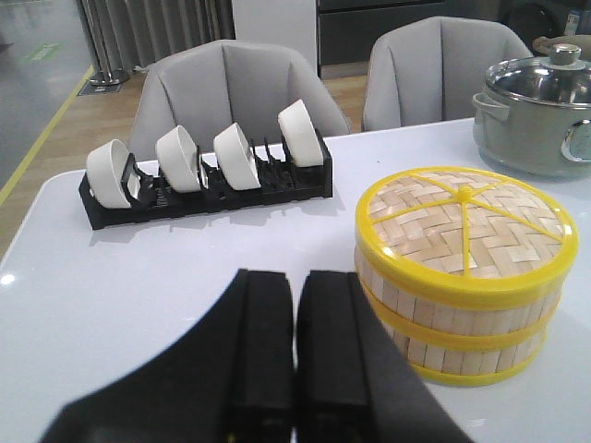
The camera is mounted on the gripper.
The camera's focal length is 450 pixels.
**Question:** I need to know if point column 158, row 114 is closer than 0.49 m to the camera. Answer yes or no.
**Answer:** no

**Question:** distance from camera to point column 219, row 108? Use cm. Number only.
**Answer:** 106.7

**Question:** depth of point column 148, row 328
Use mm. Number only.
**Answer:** 565

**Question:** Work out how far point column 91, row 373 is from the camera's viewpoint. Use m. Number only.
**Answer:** 0.515

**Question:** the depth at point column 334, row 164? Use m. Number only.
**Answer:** 0.881

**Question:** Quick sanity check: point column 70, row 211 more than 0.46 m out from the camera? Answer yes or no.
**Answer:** yes

